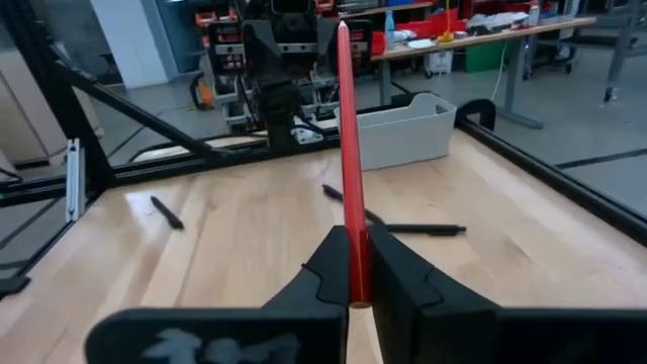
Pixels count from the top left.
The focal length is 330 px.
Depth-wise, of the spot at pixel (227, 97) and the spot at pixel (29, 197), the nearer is the spot at pixel (29, 197).
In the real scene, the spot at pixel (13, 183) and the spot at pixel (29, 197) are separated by 0.073 meters, point to point.
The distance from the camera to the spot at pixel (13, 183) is 0.660 meters.
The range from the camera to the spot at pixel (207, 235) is 0.457 meters.
